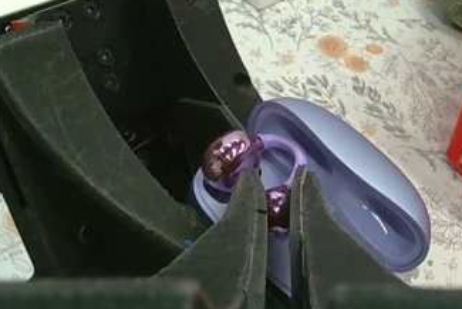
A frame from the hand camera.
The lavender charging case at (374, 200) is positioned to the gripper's right.
